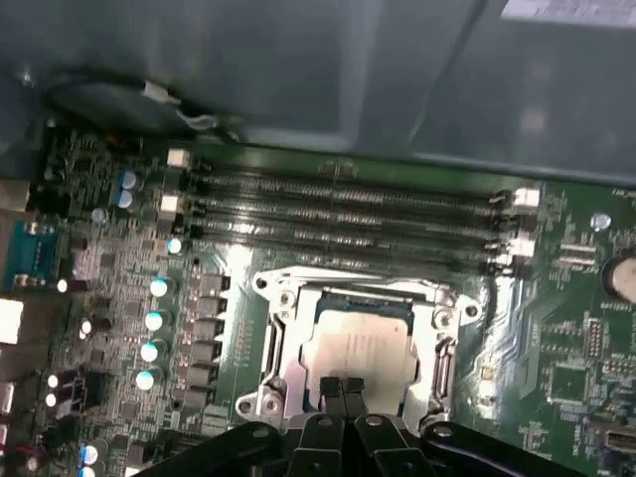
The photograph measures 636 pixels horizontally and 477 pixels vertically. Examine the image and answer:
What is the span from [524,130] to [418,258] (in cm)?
6.7

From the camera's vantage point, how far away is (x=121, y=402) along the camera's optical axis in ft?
0.59

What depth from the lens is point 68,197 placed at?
7.36 inches

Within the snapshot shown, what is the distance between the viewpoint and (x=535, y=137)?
13.9 centimetres

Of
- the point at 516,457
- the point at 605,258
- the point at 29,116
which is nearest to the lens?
the point at 516,457

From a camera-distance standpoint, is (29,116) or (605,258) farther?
(605,258)

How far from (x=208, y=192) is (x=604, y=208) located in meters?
0.18

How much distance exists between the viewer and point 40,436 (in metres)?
0.16

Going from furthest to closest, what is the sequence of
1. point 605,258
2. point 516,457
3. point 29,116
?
point 605,258 > point 29,116 > point 516,457

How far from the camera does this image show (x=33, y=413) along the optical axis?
0.18 m

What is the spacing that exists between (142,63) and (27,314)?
0.11 meters

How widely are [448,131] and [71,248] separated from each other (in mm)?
176

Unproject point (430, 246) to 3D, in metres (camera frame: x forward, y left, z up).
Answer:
(0.175, -0.051, -0.002)

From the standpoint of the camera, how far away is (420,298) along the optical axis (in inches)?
6.75

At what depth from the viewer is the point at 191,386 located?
178 millimetres

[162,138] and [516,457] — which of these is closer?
[516,457]

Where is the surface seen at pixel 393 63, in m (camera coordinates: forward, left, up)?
(0.103, -0.020, 0.047)

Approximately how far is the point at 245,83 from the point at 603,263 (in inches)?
6.61

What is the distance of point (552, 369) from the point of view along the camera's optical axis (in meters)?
0.17

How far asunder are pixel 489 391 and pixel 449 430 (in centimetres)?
7.7

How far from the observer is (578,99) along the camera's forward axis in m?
0.11

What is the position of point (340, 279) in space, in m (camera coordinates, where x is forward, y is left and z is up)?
(0.175, -0.011, -0.016)
